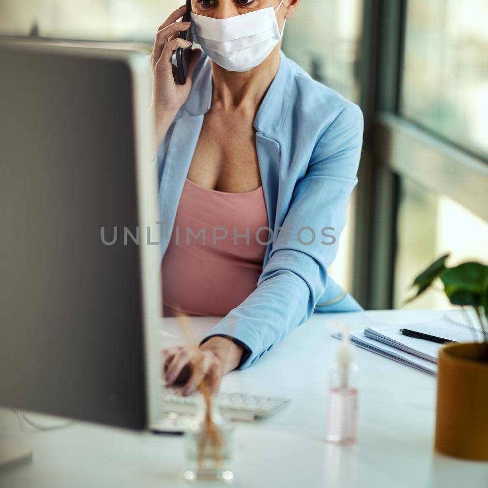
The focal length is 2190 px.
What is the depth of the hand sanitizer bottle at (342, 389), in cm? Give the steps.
Edges: (347, 333), (340, 445)
Physical span parallel to the image plane ≈ 13.4 cm
Span in pixels = √((347 - 340)² + (445 - 333)²) = 112 px
Depth = focal length · physical span / span in pixels = 2190 · 13.4 / 112 = 262.0 cm
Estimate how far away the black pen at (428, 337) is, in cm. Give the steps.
Edges: (399, 330), (450, 343)
Physical span parallel to the image plane ≈ 7.1 cm
Span in pixels = √((450 - 399)² + (343 - 330)²) = 53 px
Depth = focal length · physical span / span in pixels = 2190 · 7.1 / 53 = 293.4 cm
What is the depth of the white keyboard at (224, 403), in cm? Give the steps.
Edges: (162, 401), (284, 408)
Physical span parallel to the image plane ≈ 15.2 cm
Span in pixels = √((284 - 162)² + (408 - 401)²) = 122 px
Depth = focal length · physical span / span in pixels = 2190 · 15.2 / 122 = 272.9 cm
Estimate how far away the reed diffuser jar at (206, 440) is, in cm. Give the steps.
Edges: (211, 399), (206, 480)
Physical span parallel to the image plane ≈ 9.3 cm
Span in pixels = √((211 - 206)² + (480 - 399)²) = 81 px
Depth = focal length · physical span / span in pixels = 2190 · 9.3 / 81 = 251.4 cm
